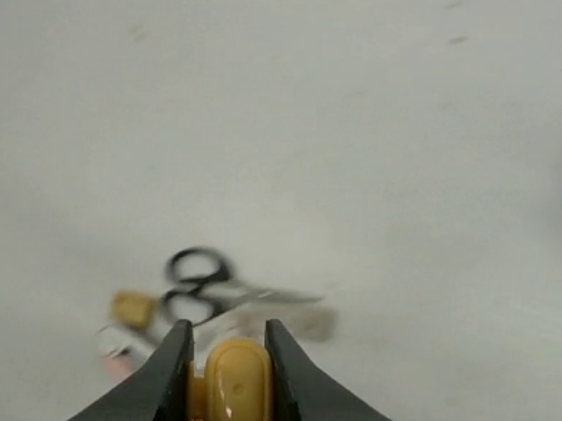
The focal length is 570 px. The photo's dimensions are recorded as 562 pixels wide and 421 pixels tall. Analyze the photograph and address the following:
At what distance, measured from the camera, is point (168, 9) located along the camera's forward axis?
0.479 m

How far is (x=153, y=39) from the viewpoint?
475 mm

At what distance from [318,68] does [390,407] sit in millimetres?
238

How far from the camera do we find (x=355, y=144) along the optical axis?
0.394 metres

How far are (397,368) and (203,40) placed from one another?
0.290m

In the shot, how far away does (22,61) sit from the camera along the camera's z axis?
51.9 cm

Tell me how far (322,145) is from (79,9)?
0.276 metres

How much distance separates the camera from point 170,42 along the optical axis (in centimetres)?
46.9

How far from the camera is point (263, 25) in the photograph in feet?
1.461

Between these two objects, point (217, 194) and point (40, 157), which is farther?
point (40, 157)

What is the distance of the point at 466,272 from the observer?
1.142 feet

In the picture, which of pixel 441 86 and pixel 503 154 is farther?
pixel 441 86

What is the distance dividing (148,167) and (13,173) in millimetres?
138

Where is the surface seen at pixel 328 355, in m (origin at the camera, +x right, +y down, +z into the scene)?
(0.030, 0.092, 0.357)

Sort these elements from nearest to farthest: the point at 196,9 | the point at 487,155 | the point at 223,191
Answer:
the point at 487,155
the point at 223,191
the point at 196,9

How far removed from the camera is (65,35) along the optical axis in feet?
1.672

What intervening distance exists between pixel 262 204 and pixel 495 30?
0.190m

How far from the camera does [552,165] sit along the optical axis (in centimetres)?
35.1

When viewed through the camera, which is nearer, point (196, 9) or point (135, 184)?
point (135, 184)

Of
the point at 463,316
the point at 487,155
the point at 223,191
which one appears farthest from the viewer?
the point at 223,191

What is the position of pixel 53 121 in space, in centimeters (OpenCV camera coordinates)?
(-19.8, -7.8, 48.5)

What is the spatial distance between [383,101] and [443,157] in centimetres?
5.8

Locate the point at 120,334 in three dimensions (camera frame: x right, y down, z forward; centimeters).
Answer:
(-11.9, 9.1, 40.5)
